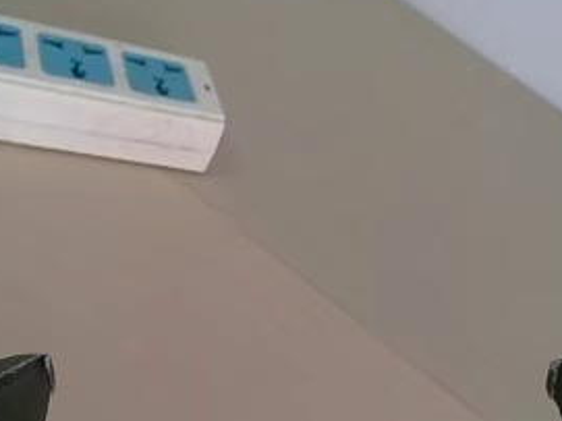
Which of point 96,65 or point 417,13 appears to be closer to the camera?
point 96,65

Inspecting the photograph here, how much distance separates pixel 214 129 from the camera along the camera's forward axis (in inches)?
16.19

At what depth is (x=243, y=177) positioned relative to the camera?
0.447 meters

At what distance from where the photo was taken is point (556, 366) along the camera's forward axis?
104 mm

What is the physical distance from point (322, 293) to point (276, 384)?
2.87 inches

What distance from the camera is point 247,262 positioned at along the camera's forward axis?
1.295 feet

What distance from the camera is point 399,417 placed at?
36.0 centimetres

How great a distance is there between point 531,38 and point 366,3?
14.5 centimetres

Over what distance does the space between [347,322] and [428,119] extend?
258 mm

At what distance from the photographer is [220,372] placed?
33.2 cm

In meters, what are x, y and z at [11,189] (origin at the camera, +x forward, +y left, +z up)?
(0.356, 0.118, 0.009)

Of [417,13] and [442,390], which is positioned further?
[417,13]

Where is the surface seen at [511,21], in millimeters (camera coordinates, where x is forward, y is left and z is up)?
(664, -178, 145)

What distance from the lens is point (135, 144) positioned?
0.399 m

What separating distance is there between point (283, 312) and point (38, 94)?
0.147 m

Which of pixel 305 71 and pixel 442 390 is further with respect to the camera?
pixel 305 71

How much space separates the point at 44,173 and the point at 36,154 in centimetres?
1.3

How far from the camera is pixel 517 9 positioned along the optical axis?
658 millimetres

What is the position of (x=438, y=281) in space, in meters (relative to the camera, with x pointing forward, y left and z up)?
(0.457, -0.087, -0.040)

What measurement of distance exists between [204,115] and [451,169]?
228 millimetres

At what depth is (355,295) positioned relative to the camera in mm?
414
